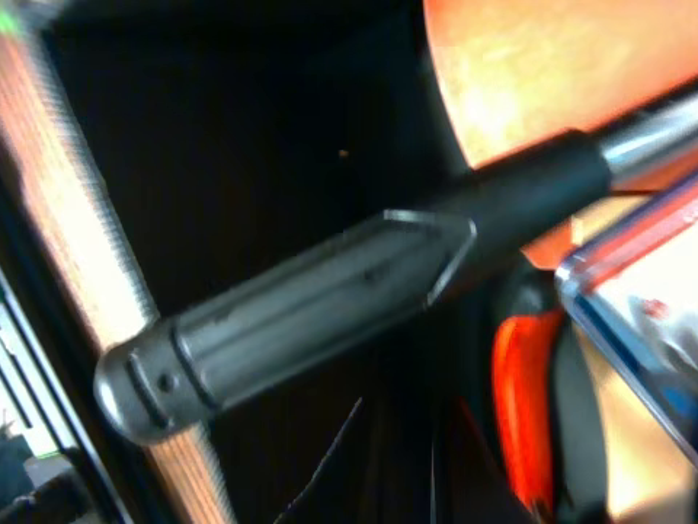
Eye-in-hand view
Could you estimate how far the surface at (x=215, y=326) is from the camera? [cm]
7.1 cm
Work out which of the surface at (x=365, y=53) and the surface at (x=676, y=187) is closer to the camera.
the surface at (x=676, y=187)
For this image, determine the depth of the surface at (x=404, y=213). [cm]
7.0 cm
Which is more close to camera, the surface at (x=588, y=203) or the surface at (x=253, y=501)?
the surface at (x=588, y=203)
